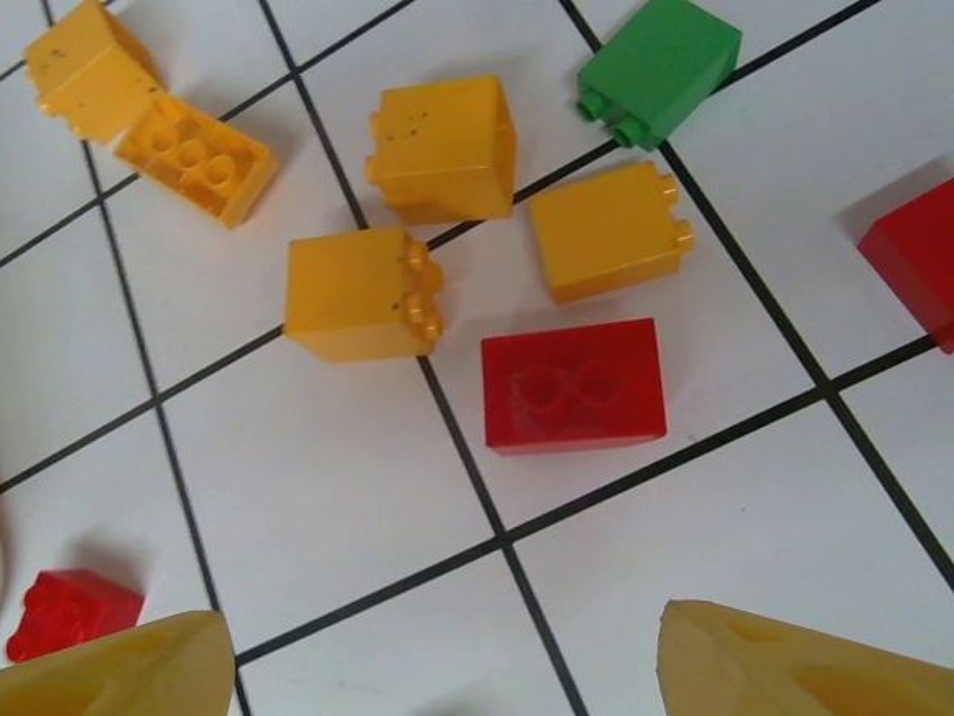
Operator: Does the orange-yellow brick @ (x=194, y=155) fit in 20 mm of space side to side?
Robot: No
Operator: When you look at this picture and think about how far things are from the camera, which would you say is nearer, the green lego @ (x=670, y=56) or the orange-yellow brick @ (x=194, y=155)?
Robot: The green lego is nearer.
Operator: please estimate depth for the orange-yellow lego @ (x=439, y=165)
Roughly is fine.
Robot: The camera is 195 mm from the orange-yellow lego @ (x=439, y=165).
